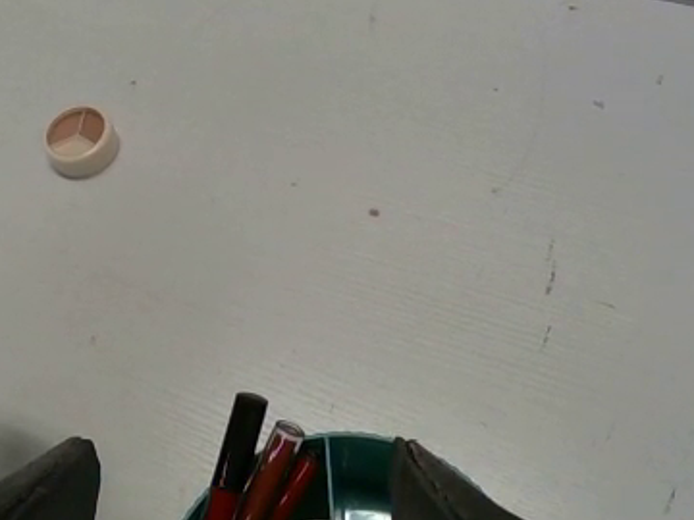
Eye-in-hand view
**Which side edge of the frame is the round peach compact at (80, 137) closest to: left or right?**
left

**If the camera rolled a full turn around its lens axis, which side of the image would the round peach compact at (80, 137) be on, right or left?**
left

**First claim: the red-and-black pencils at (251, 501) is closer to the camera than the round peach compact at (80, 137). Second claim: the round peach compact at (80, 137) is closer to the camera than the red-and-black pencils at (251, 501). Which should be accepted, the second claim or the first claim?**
the first claim

